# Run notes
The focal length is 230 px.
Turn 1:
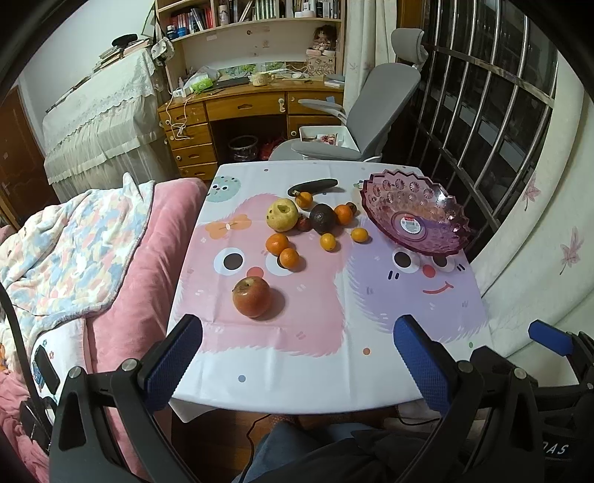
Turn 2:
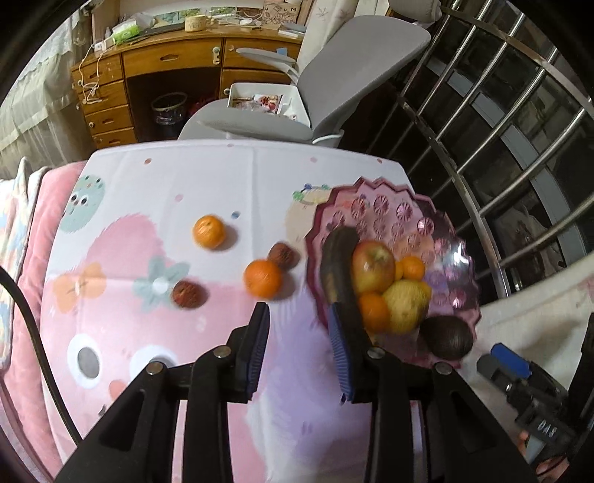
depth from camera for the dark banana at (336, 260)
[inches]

8.6

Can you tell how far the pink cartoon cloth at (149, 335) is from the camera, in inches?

8.3

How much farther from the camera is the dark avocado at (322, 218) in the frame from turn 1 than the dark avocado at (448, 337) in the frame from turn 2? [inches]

10.4

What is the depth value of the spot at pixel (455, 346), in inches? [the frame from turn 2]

7.6

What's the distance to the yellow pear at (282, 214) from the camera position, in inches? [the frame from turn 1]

18.3

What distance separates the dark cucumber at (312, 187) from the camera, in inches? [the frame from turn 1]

22.1

